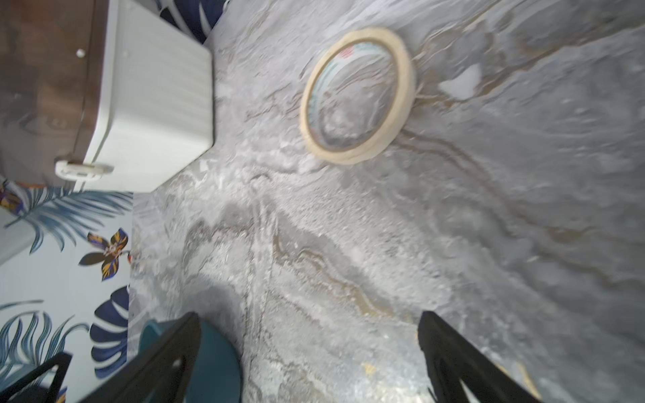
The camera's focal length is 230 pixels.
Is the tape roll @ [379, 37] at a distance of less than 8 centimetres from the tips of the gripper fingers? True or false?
False.
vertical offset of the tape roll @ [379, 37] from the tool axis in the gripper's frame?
11.2 centimetres up.
